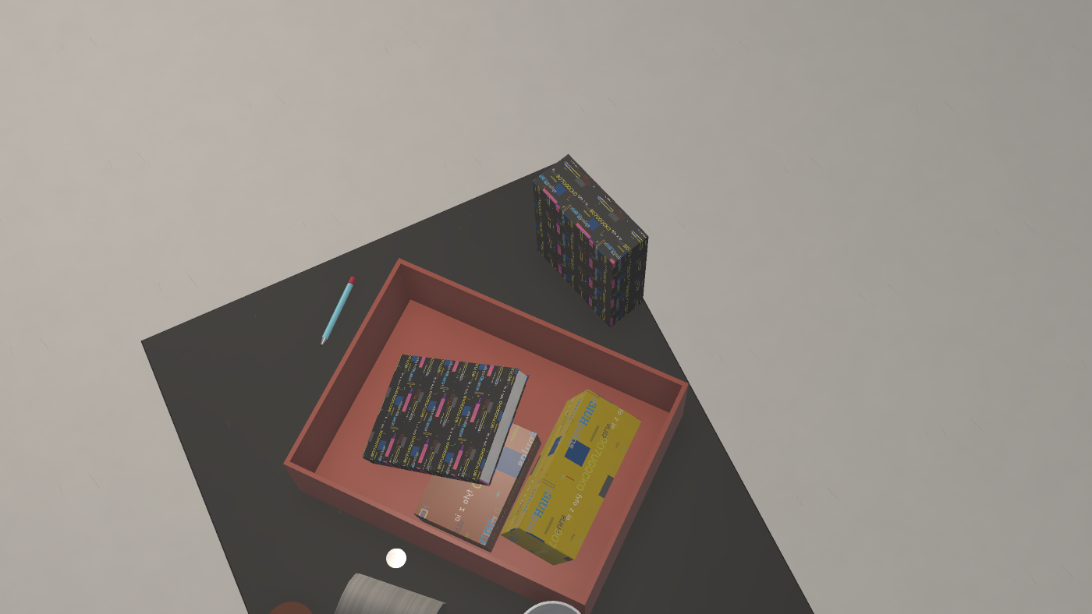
Operator: What's the depth to the box at pixel 590,240?
Robot: about 1.84 m
Operator: I need to know: is the surface at 19,53 over 7.1 m from the camera? Answer yes or no.
Robot: no
Operator: Taking depth into account, what's the distance between the pen at pixel 338,309 and the book at pixel 446,418?
Robot: about 0.27 m
Operator: What distance separates the book at pixel 446,418 from the camera?
Robot: about 1.84 m
Operator: I'm wondering how far the surface at 19,53 is from the box at pixel 590,240.
Robot: about 1.94 m
Operator: distance from camera to the pen at pixel 338,309?
Robot: about 2.03 m
Operator: distance camera the surface at 126,301
Robot: about 3.07 m
